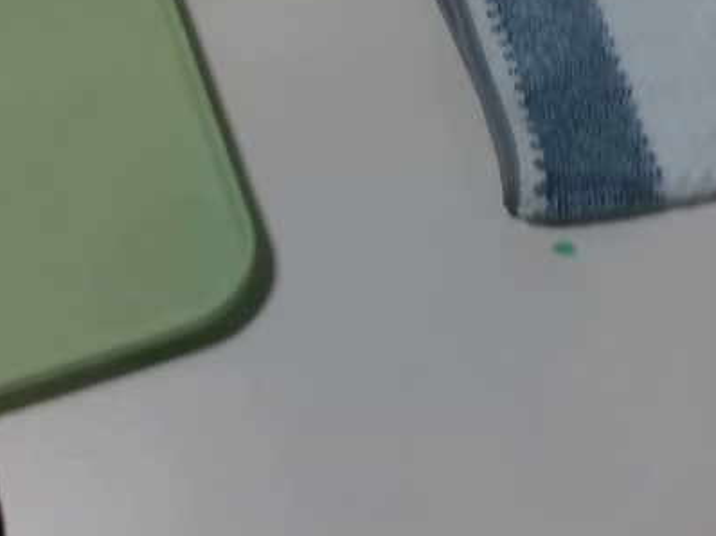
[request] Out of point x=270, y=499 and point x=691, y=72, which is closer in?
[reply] point x=270, y=499
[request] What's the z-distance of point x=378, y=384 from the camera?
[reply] 37.8 cm
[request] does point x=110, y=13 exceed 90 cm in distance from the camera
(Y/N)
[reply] N
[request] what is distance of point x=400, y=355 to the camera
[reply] 38.3 cm
